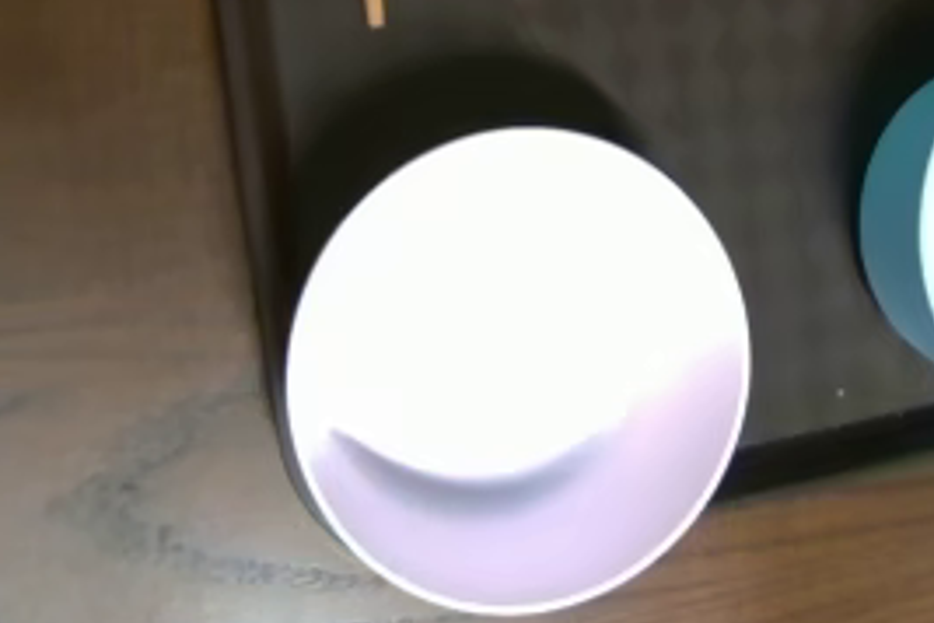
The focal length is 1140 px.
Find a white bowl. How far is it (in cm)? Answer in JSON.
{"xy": [515, 365], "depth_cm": 32.4}
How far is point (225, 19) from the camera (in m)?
0.300
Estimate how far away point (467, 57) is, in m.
0.318
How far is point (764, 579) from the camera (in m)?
0.356
